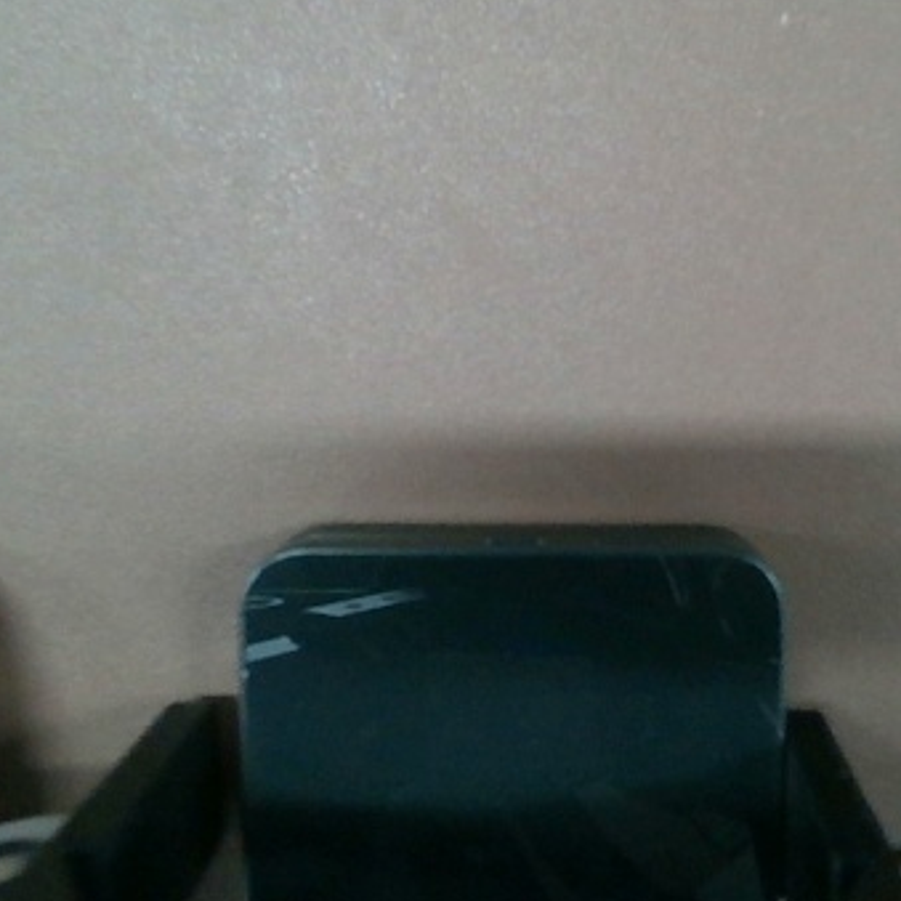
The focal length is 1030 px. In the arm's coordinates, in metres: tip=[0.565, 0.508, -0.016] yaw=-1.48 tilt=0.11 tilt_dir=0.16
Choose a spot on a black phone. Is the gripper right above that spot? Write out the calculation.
Black phone: pixel (514, 660)
Spot straight below the gripper: (502, 742)
Gap right in the picture ≈ 0.004 m
Gap up in the picture ≈ 0.023 m
Picture right, in the arm's axes = (cos(yaw), sin(yaw)) = (cos(-1.48), sin(-1.48)) = (0.091, -0.996)
Picture up, in the arm's axes = (-sin(yaw), cos(yaw)) = (0.996, 0.091)
Move = gap right × picture right + gap up × picture up = 0.004 × (0.091, -0.996) + 0.023 × (0.996, 0.091) = (0.023, -0.002) m
Target = tip + move = (0.565, 0.508) + (0.023, -0.002) = (0.588, 0.506) m
Length of the move = √(0.023² + (-0.002)²) = 0.023 m
Lined up (within 0.02 m)? 0.023 ≥ 0.02, so no
